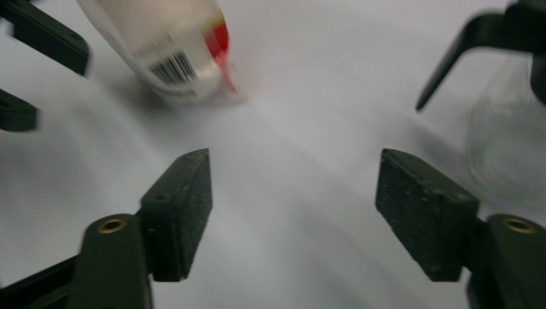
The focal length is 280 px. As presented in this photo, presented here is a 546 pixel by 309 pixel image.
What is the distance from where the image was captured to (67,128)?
254mm

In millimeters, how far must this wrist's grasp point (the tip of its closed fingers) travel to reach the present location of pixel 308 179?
69

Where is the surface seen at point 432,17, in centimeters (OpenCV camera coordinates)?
(13.4, -11.5, 23.3)

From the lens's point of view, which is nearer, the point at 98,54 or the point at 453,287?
the point at 453,287

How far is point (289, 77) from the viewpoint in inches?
9.05

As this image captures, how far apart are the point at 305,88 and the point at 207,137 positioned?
85mm

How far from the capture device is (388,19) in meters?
0.242

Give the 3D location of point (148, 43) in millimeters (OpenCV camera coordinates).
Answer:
(-73, -65, 163)

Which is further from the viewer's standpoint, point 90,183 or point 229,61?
point 229,61

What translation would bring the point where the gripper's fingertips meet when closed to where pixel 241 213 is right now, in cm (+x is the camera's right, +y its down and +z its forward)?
(-2.8, 3.0, 6.4)

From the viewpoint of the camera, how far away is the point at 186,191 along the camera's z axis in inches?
2.80

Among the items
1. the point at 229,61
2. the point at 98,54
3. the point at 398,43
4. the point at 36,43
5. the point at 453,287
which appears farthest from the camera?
the point at 98,54

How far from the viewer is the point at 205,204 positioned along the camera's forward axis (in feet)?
0.283

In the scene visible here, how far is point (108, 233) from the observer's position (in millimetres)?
61

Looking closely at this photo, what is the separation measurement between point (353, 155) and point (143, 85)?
20.3 cm

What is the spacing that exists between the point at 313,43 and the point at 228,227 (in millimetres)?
173

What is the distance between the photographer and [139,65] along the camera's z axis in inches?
6.83

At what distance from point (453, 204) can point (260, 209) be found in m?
0.121

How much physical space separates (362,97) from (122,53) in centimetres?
16.7

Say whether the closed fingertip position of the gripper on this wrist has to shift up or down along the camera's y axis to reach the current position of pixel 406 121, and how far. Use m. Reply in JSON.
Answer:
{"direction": "up", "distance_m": 0.028}

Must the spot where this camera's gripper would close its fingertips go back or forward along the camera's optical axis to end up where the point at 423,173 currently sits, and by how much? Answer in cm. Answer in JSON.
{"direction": "back", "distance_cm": 3.2}

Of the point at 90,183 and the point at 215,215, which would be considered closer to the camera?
the point at 215,215

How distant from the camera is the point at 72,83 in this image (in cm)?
29.1

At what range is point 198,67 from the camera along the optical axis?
180 millimetres

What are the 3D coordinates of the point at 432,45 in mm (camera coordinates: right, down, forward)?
(124, -85, 217)

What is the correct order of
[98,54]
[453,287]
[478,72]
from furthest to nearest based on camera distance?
[98,54] → [478,72] → [453,287]
